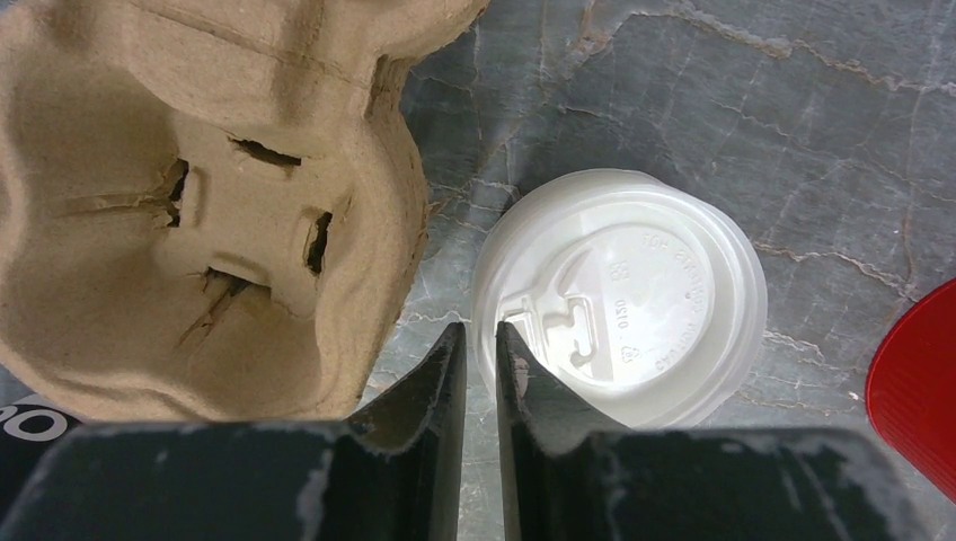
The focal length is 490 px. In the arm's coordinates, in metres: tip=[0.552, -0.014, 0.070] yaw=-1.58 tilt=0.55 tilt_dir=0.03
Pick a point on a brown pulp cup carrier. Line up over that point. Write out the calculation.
Brown pulp cup carrier: pixel (213, 196)
Where the gripper would land: (483, 274)
Offset right in the image ≈ -0.083 m
Offset up in the image ≈ 0.039 m
Image right, in the arm's axes = (cos(yaw), sin(yaw)) = (cos(-1.58), sin(-1.58)) = (-0.009, -1.000)
Image up, in the arm's axes = (-sin(yaw), cos(yaw)) = (1.000, -0.009)
Move = offset right × image right + offset up × image up = -0.083 × (-0.009, -1.000) + 0.039 × (1.000, -0.009) = (0.040, 0.083) m
Goal = tip + move = (0.552, -0.014) + (0.040, 0.083) = (0.592, 0.069) m
Distance to move = √(0.040² + 0.083²) = 0.092 m
Lined up before the move (within 0.02 m)? 0.092 ≥ 0.02, so no
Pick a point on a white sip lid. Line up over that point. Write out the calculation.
White sip lid: pixel (619, 271)
Where the gripper would land: (483, 274)
Offset right in the image ≈ 0.043 m
Offset up in the image ≈ 0.018 m
Image right, in the arm's axes = (cos(yaw), sin(yaw)) = (cos(-1.58), sin(-1.58)) = (-0.009, -1.000)
Image up, in the arm's axes = (-sin(yaw), cos(yaw)) = (1.000, -0.009)
Move = offset right × image right + offset up × image up = 0.043 × (-0.009, -1.000) + 0.018 × (1.000, -0.009) = (0.018, -0.043) m
Goal = tip + move = (0.552, -0.014) + (0.018, -0.043) = (0.570, -0.057) m
Distance to move = √(0.018² + (-0.043)²) = 0.047 m
Lined up before the move (within 0.02 m)? 0.047 ≥ 0.02, so no
